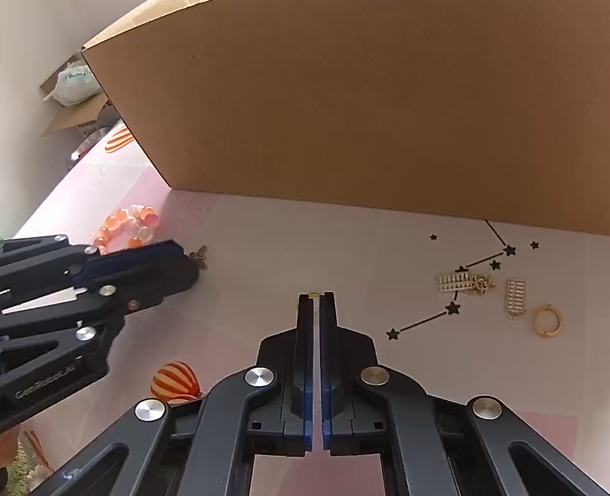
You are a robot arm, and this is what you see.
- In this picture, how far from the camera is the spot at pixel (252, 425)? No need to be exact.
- It's roughly 7 cm from the lens.
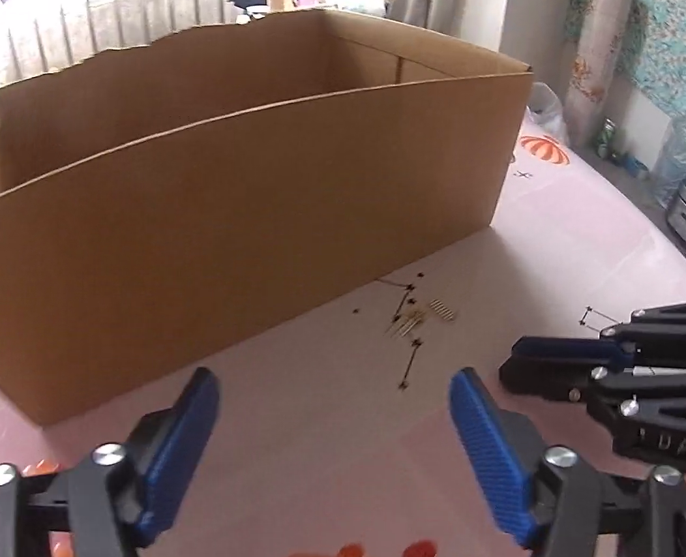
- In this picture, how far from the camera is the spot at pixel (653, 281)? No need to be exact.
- It's roughly 21 cm from the lens.
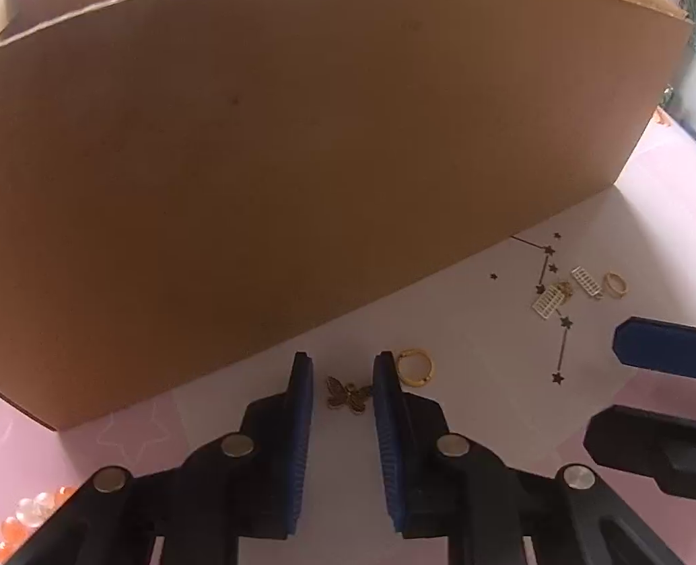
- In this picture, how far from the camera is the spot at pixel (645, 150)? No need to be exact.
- It's roughly 23 cm from the lens.
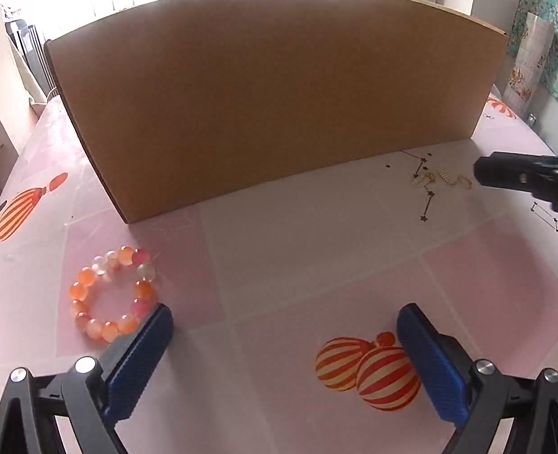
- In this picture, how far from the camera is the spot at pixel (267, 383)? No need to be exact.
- It's roughly 10 cm from the lens.
